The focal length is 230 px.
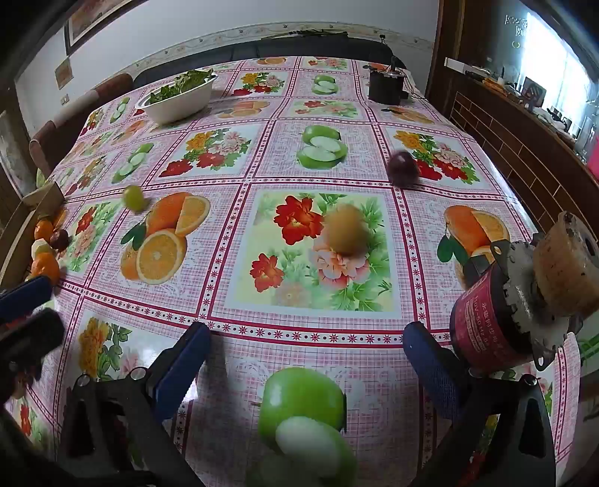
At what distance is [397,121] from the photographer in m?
0.24

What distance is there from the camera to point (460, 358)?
0.10m

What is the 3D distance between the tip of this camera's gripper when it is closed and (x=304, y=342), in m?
0.02

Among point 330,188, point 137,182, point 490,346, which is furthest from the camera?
point 137,182

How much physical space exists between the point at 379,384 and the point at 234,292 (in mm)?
92

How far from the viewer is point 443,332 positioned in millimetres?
109

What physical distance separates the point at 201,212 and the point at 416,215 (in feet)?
0.54

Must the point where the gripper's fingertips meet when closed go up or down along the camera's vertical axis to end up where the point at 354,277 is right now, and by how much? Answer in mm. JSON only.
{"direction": "up", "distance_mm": 25}

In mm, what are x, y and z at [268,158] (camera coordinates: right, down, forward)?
(-35, -94, 202)

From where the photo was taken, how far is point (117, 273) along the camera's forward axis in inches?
5.18

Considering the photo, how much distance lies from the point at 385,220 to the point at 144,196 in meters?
0.22

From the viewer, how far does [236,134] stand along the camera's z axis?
9.10 inches

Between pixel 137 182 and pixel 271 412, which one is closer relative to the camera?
pixel 271 412

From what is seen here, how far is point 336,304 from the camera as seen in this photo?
0.12 meters

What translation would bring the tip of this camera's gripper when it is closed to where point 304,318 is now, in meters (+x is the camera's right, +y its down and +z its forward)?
(-0.002, -0.005, -0.012)

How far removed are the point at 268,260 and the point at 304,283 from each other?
0.03 metres

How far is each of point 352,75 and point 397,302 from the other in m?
0.46

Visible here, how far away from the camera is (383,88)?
28.4 centimetres

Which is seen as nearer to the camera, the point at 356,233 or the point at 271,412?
the point at 271,412

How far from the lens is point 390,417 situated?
0.279 feet

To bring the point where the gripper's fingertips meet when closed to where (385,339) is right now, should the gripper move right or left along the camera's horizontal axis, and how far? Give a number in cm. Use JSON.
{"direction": "right", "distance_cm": 4.0}

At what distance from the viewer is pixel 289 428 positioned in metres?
0.08

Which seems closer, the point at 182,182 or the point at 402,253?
the point at 402,253

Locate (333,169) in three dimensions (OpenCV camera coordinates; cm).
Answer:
(2.4, -7.6, 18.8)

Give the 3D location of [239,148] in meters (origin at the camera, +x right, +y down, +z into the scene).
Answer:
(-0.069, -0.114, 0.215)

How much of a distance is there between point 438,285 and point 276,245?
0.11 meters

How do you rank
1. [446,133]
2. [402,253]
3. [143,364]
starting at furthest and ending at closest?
[446,133] > [402,253] > [143,364]
